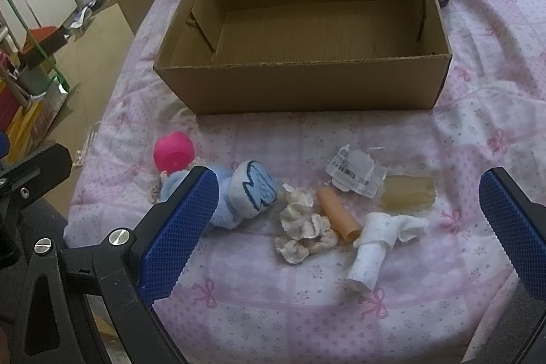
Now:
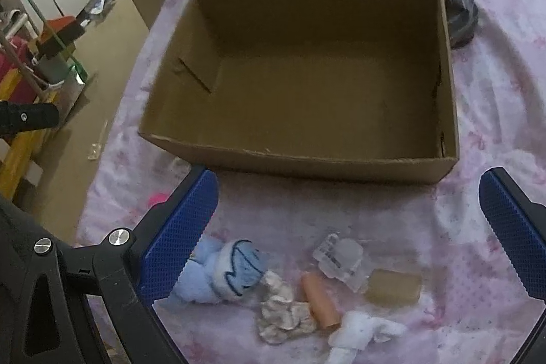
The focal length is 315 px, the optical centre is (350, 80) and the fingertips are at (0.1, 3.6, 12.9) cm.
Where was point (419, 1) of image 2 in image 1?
out of view
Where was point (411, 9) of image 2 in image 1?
out of view
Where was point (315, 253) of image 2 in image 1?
[328, 168]
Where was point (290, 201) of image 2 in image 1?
[297, 129]
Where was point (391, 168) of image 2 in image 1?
[392, 70]
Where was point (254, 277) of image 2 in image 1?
[271, 195]
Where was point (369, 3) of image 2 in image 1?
out of view
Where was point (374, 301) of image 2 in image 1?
[392, 206]
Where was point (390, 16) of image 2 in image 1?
out of view
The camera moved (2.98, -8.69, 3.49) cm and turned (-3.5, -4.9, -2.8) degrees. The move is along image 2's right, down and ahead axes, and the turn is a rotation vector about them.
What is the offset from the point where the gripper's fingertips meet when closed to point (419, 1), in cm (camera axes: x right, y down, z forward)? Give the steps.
Match in image 1: out of view, so can't triangulate
Depth by eye ≈ 31.8 cm
Right of the camera ≈ 7.3 cm
Down from the camera ≈ -8.4 cm
From the fingertips = (right, down, depth) − fingertips = (7.3, -8.4, 31.8) − (0.1, 3.6, 12.9) = (7.2, -12.0, 18.9) cm
Between the fingers? no
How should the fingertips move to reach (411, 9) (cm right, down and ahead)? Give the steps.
Match in image 1: out of view, so can't triangulate
Depth by eye ≈ 33.0 cm
Right of the camera ≈ 6.6 cm
Down from the camera ≈ -7.7 cm
From the fingertips = (right, down, depth) − fingertips = (6.6, -7.7, 33.0) − (0.1, 3.6, 12.9) = (6.5, -11.3, 20.1) cm
Between the fingers? no
